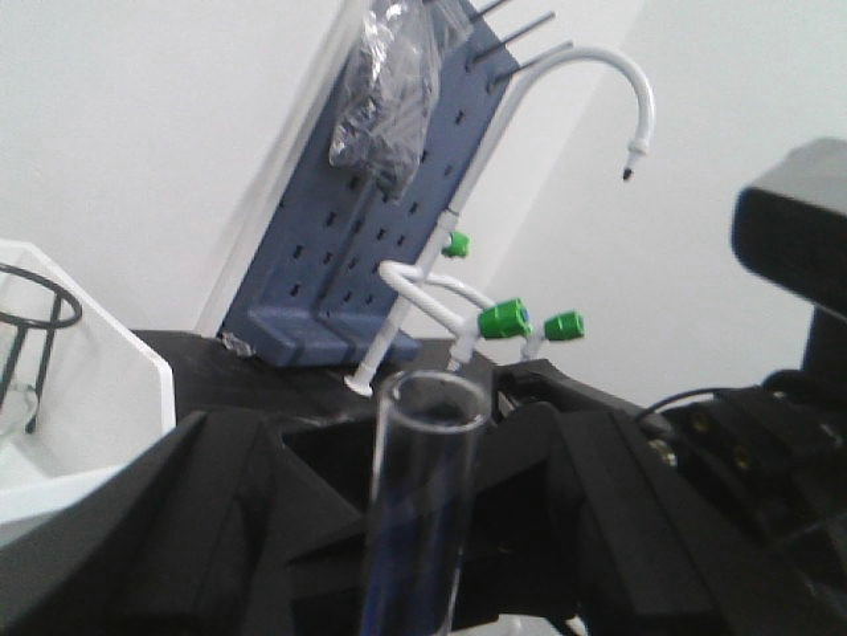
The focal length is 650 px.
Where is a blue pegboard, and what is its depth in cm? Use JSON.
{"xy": [312, 301], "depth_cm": 93.9}
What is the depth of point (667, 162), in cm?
132.4
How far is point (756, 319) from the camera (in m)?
1.246
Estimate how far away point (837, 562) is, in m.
0.173
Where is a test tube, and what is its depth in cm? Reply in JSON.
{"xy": [433, 411], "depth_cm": 10.8}
